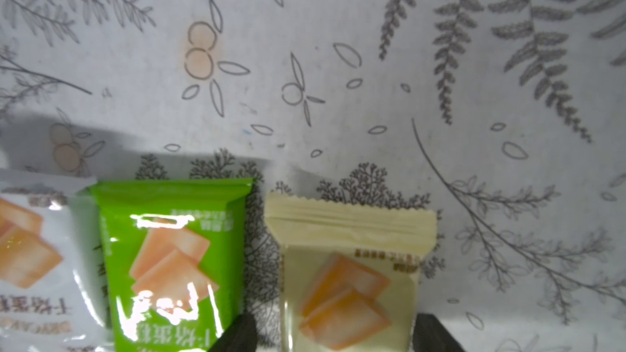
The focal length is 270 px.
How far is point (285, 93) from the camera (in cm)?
8.8
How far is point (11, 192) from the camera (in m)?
0.084
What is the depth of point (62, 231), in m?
0.087
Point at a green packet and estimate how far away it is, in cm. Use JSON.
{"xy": [172, 225], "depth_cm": 8.4}
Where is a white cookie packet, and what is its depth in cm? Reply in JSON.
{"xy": [22, 218], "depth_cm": 8.5}
